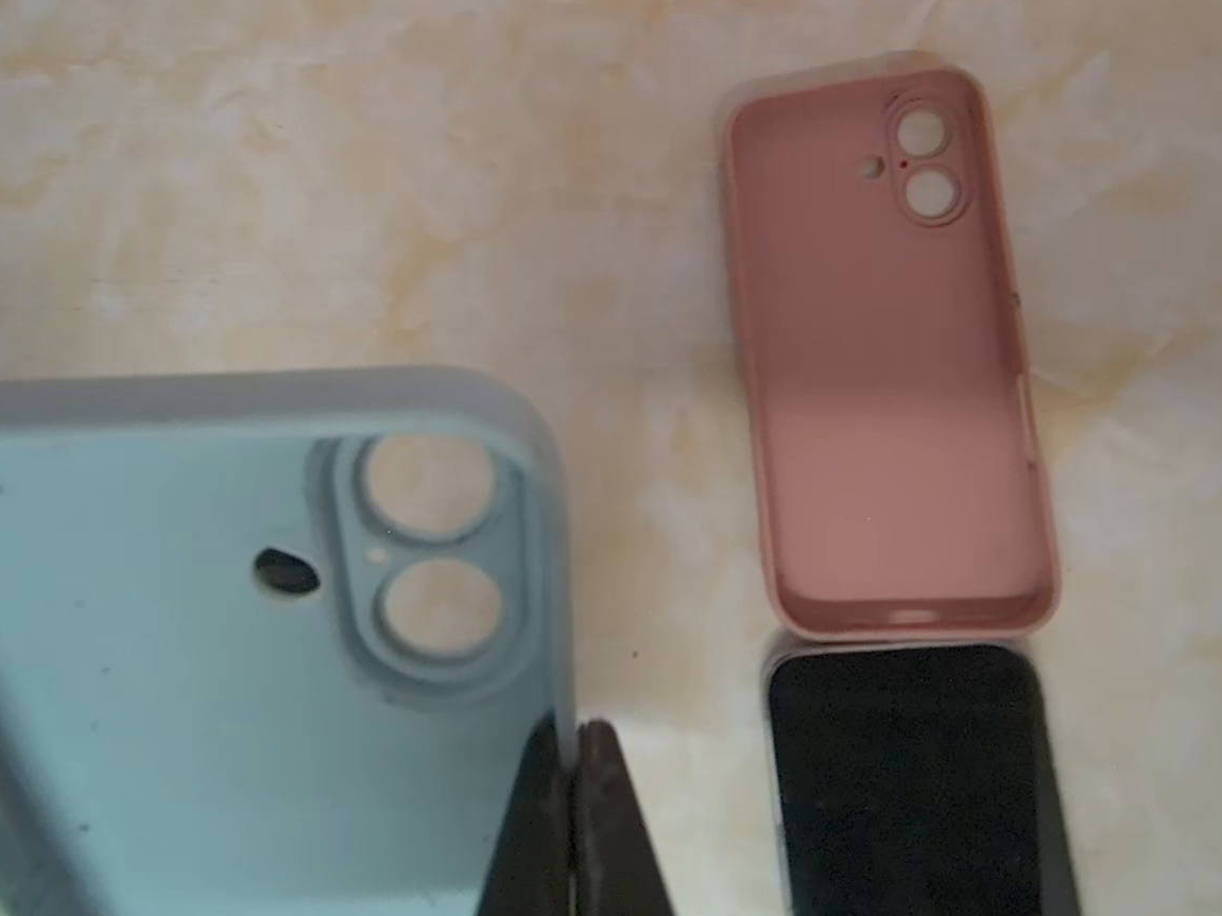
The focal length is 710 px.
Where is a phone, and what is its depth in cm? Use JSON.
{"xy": [929, 876], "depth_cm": 18.3}
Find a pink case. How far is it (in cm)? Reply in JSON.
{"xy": [900, 482], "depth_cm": 20.2}
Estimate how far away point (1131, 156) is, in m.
0.207
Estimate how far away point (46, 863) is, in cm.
9.7
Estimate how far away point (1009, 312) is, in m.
0.201
